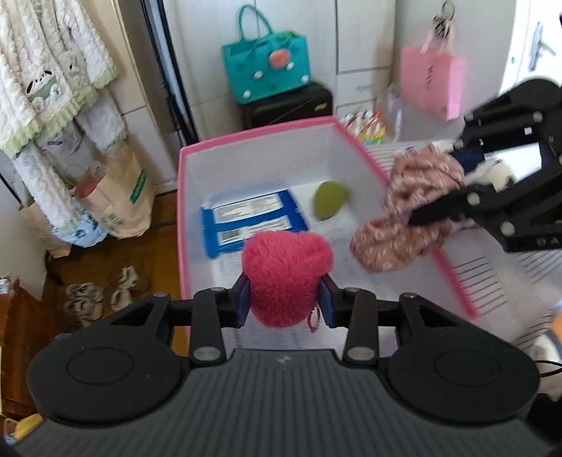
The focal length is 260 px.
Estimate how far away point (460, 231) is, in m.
0.32
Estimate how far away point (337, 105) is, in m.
1.21
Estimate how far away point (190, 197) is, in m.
0.29
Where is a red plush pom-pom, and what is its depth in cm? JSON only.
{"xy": [283, 265], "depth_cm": 13.9}
